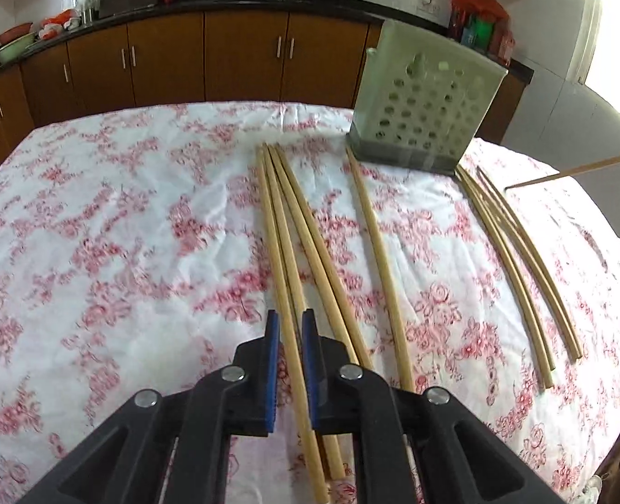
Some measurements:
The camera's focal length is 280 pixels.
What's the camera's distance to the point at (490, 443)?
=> 47 mm
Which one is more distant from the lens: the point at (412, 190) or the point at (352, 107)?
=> The point at (352, 107)
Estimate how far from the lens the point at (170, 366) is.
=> 122 mm
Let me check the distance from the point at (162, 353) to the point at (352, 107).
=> 1502 mm
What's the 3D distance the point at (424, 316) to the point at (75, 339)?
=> 213 mm
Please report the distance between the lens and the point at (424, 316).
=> 167 mm
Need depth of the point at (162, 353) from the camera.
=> 125 mm
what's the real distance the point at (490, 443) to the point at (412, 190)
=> 239 mm
